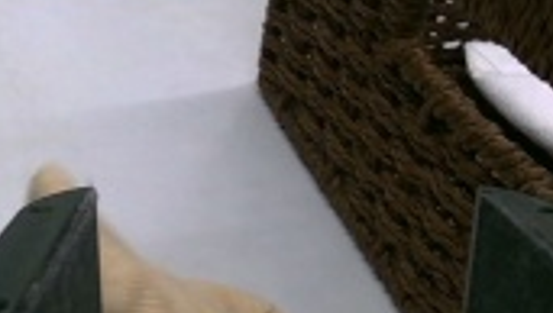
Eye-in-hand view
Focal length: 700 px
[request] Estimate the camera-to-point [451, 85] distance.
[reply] 196 mm
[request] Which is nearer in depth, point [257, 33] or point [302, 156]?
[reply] point [302, 156]
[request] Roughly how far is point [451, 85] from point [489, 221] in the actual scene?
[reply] 106 mm
